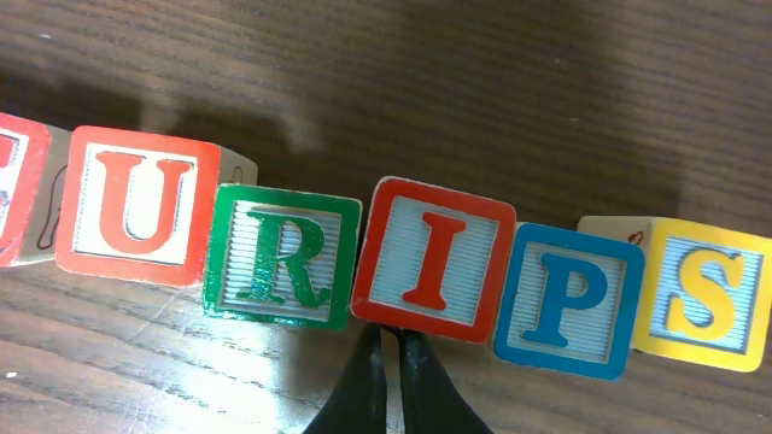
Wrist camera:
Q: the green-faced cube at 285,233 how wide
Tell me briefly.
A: I'd estimate 0.029 m.
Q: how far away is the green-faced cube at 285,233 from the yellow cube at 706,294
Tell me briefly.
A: Approximately 0.091 m.
